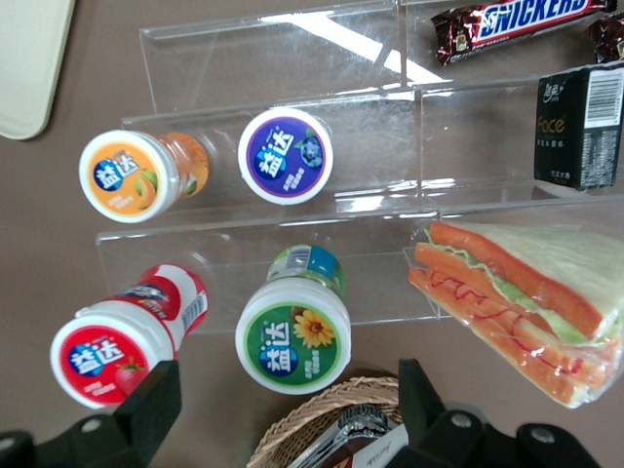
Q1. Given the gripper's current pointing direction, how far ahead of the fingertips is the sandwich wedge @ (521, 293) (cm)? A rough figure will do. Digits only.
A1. 2

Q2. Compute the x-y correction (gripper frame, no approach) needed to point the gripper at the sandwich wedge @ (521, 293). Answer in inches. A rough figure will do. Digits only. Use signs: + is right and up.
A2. +4, +1

